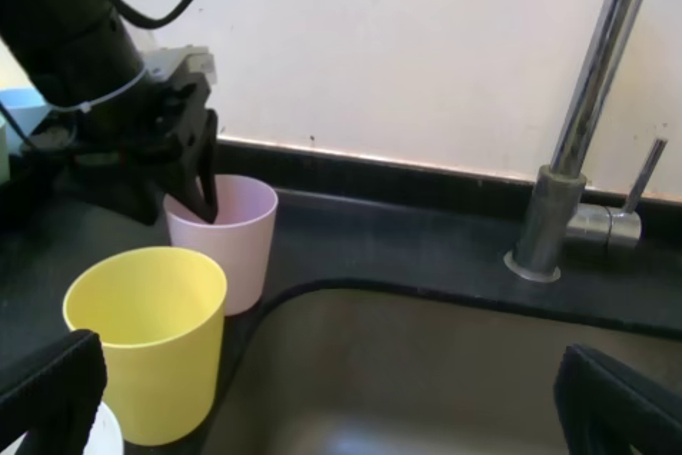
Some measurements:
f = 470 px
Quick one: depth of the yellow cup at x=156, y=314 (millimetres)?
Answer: 270 mm
